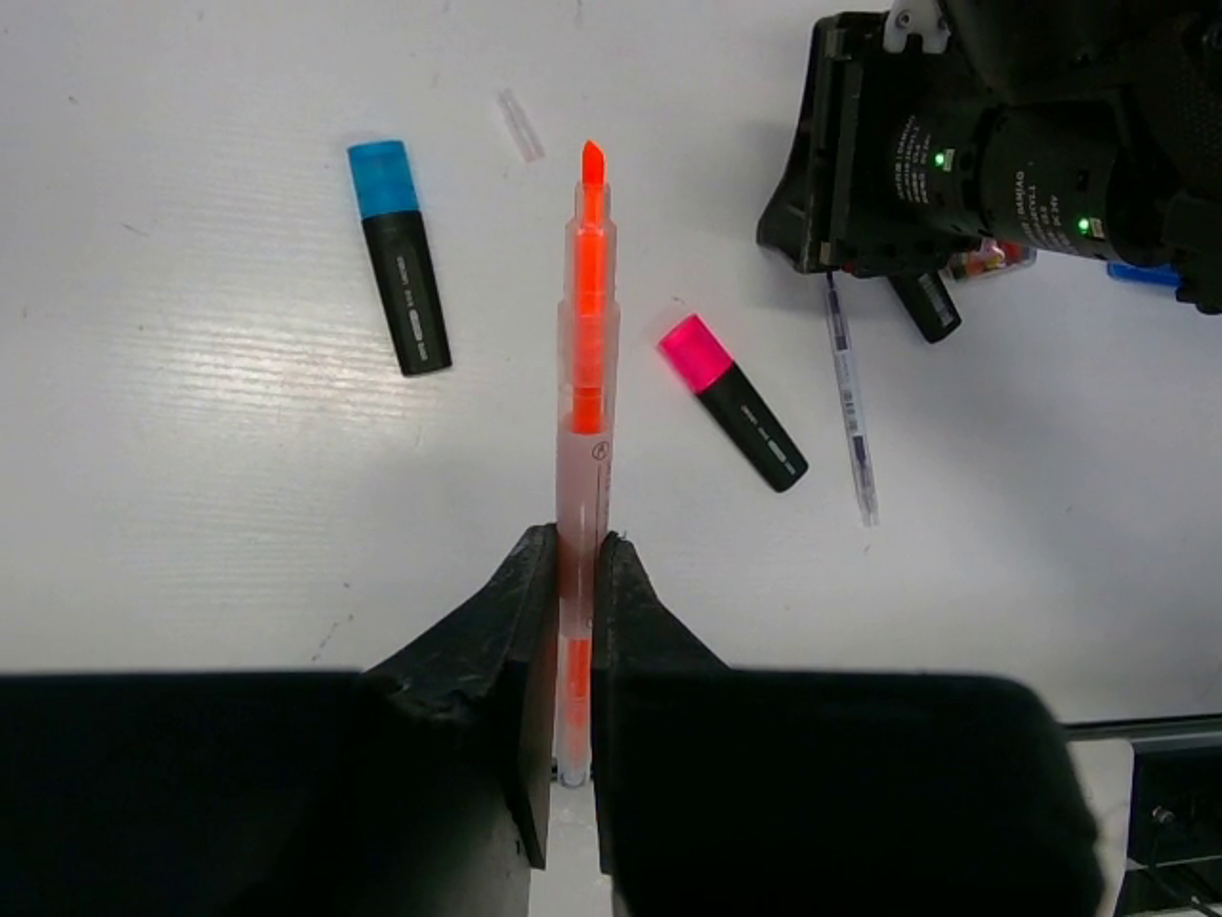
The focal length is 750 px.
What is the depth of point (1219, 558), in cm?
50.2
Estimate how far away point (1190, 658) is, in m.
0.499
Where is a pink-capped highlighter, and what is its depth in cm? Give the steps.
Pixel: (694, 352)
Opposite edges: (674, 327), (797, 481)
Apparent size = sqrt((797 - 674)^2 + (481 - 327)^2) = 197 px
Physical size: about 10.5 cm
Depth = focal length * physical size / apparent size = 750 * 10.5 / 197 = 40.0 cm
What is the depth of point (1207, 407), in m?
0.492
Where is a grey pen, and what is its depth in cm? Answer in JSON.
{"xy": [837, 325], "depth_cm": 41.4}
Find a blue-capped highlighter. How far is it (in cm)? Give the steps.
Pixel: (392, 220)
Opposite edges: (372, 143), (429, 371)
Apparent size = sqrt((429 - 372)^2 + (371 - 143)^2) = 235 px
Physical size: about 10.4 cm
Depth = focal length * physical size / apparent size = 750 * 10.4 / 235 = 33.2 cm
